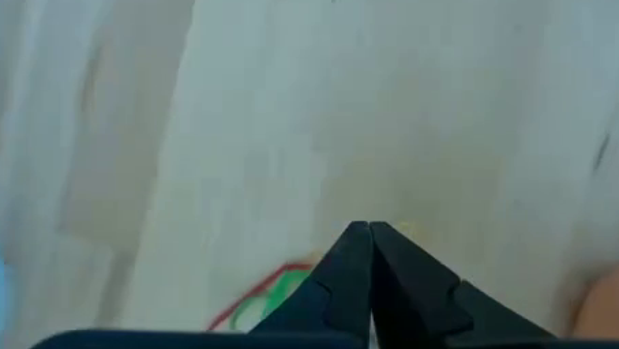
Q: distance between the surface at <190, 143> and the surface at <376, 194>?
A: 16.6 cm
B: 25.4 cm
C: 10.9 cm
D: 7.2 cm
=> C: 10.9 cm
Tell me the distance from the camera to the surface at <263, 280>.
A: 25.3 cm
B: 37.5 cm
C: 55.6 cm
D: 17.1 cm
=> A: 25.3 cm
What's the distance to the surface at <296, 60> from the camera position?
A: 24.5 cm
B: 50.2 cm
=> A: 24.5 cm
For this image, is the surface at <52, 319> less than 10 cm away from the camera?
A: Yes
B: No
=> B: No
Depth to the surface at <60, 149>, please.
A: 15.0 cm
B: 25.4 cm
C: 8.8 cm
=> B: 25.4 cm
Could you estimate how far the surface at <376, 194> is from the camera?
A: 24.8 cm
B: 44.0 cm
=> A: 24.8 cm
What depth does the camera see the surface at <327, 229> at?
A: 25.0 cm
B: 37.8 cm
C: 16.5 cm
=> A: 25.0 cm
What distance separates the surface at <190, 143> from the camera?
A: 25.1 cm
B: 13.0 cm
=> A: 25.1 cm
